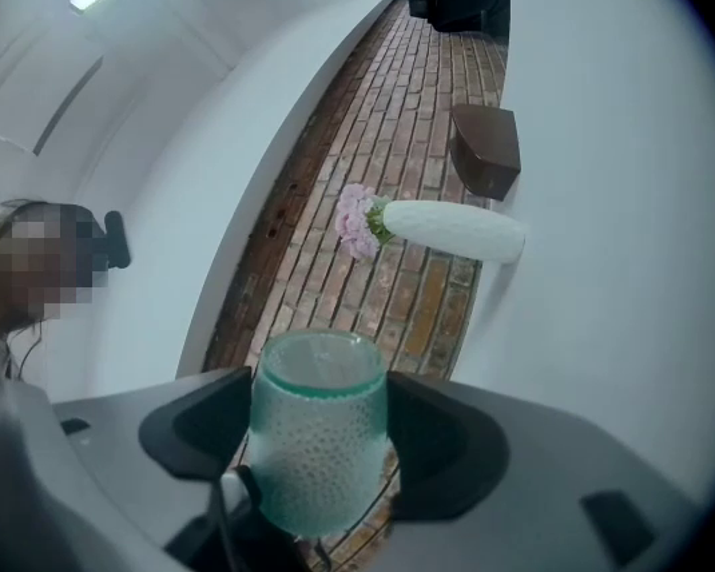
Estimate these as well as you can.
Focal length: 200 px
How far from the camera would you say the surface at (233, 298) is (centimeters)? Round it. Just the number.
62
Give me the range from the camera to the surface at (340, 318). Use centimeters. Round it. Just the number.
51
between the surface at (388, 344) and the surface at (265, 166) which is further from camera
surface at (265, 166)
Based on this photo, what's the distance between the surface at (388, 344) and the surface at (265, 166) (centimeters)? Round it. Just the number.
66
